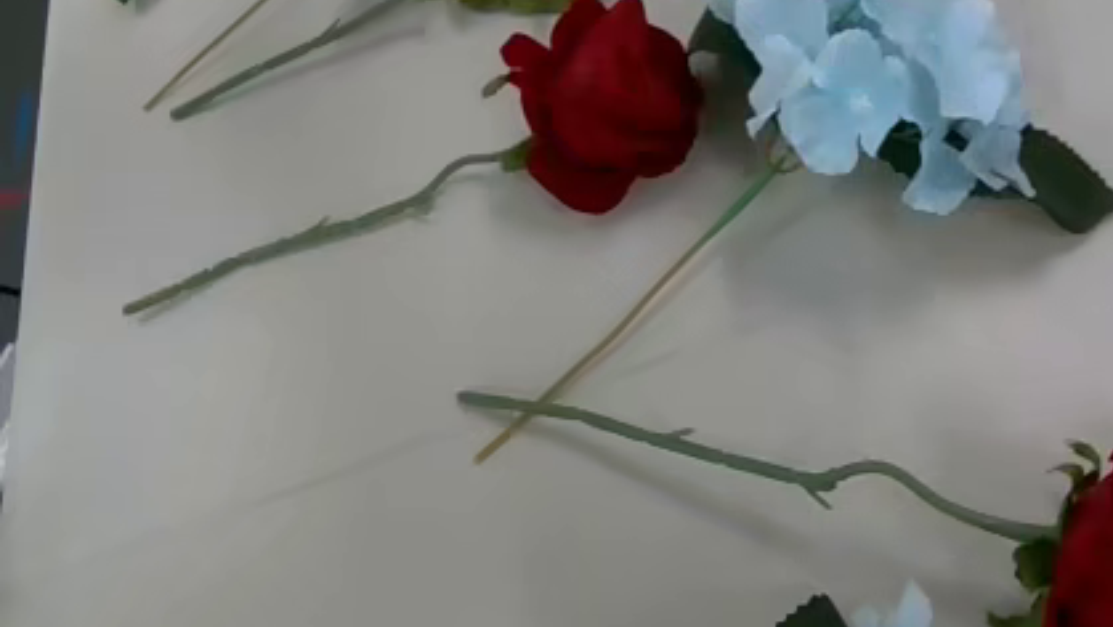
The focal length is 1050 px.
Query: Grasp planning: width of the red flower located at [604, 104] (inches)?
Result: I'd say 3.1 inches.
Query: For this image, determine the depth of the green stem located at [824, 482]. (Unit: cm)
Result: Close to 39.3 centimeters.
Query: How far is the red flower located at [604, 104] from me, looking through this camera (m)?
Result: Looks like 0.446 meters.
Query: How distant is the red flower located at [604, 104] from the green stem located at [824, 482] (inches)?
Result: The distance is about 7.2 inches.
